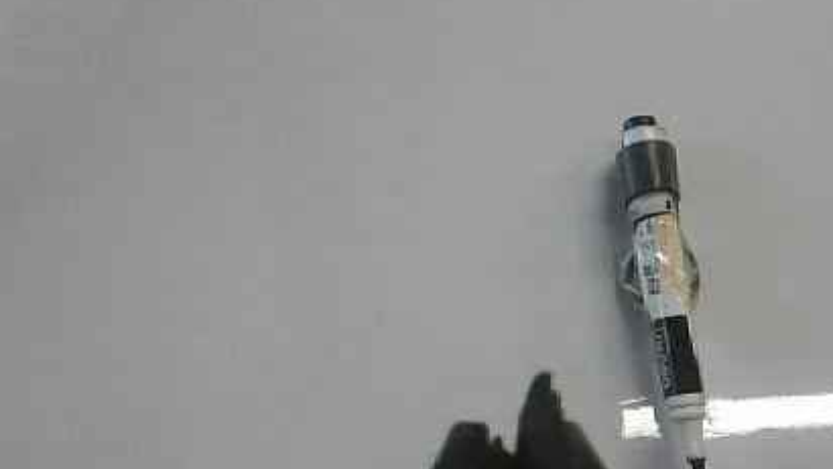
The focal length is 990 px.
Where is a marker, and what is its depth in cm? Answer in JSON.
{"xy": [661, 269], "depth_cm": 36.1}
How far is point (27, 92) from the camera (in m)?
0.413
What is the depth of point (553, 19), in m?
0.411
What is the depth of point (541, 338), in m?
0.380
